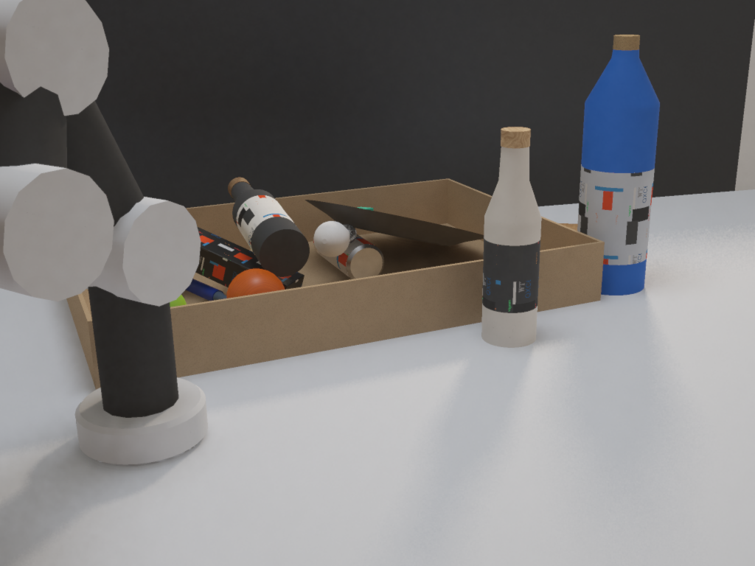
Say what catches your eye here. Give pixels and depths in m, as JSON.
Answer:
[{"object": "bottle", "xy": [268, 229], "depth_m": 1.031}]

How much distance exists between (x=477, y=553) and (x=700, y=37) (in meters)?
1.406

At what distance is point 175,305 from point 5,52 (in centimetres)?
40.5

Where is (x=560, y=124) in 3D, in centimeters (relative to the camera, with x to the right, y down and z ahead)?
(35.1, -30.3, 172.4)

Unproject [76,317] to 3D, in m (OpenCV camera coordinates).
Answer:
(-0.338, 0.038, 1.010)

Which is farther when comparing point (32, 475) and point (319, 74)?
point (319, 74)

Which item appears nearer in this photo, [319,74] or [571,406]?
[571,406]

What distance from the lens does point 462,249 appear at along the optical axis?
1.310m

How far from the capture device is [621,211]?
108.8 cm

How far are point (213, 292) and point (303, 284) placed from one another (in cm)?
12.6

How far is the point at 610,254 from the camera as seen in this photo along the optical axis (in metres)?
1.107

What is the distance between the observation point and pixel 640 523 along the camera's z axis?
66.0 cm

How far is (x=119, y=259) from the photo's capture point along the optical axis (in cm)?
68.4

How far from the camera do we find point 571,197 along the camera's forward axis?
1778mm

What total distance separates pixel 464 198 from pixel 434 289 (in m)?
0.406

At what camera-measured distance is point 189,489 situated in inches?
28.08

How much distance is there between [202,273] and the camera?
3.625ft
